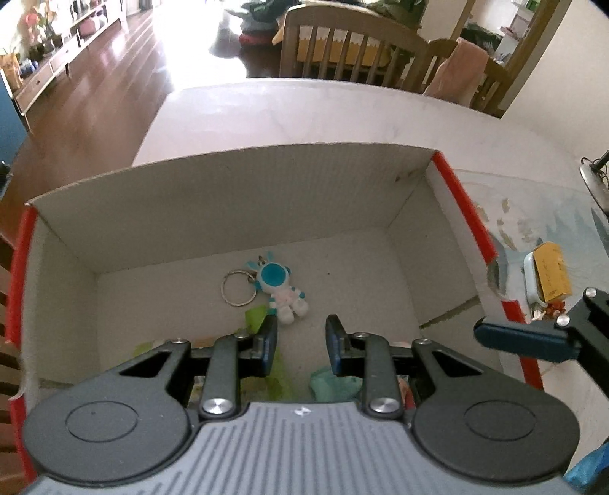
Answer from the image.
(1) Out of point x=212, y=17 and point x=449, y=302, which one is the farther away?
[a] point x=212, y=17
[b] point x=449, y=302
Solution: a
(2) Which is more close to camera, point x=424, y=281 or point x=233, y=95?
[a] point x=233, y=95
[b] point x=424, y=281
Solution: b
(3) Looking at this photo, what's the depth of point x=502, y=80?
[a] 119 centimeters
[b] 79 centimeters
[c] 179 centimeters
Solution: b
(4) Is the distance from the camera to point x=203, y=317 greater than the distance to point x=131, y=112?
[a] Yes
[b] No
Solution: b
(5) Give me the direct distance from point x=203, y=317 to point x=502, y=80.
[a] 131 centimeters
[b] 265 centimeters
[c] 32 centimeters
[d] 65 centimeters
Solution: a
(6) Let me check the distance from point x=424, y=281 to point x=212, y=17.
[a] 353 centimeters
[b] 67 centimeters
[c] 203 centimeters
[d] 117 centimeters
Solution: a
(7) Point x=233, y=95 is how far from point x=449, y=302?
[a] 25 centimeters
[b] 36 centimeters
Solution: b
